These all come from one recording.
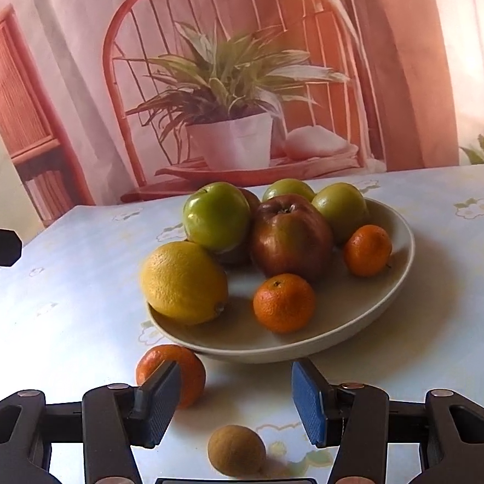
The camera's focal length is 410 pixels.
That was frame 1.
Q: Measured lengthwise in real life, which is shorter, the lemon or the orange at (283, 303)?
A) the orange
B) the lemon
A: A
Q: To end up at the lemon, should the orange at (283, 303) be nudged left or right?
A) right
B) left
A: B
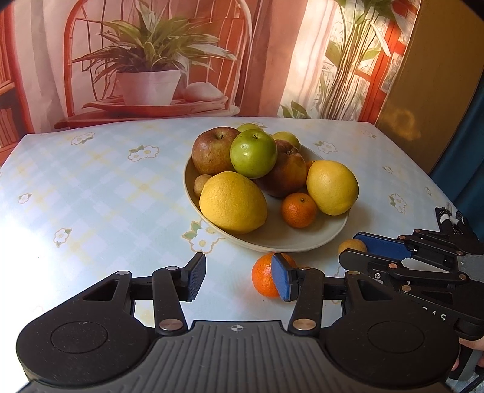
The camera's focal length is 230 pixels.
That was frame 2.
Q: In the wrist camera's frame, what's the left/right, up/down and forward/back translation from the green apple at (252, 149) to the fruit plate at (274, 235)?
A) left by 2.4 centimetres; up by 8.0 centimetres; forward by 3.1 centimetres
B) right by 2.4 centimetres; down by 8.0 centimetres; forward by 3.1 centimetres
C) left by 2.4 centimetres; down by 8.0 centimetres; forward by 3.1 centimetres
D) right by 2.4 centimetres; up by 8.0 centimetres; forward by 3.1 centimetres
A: B
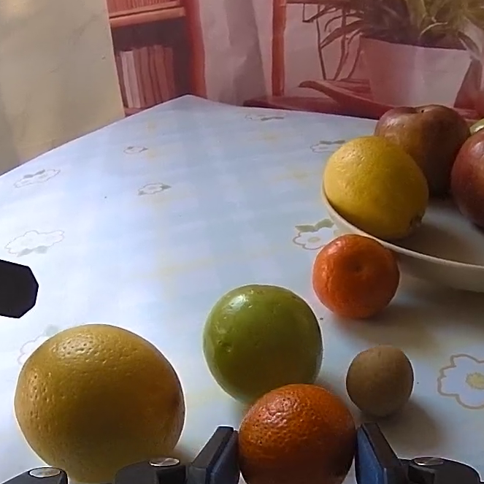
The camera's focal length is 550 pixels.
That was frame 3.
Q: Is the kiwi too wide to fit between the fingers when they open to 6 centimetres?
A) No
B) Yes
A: A
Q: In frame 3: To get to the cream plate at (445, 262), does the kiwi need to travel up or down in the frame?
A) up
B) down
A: A
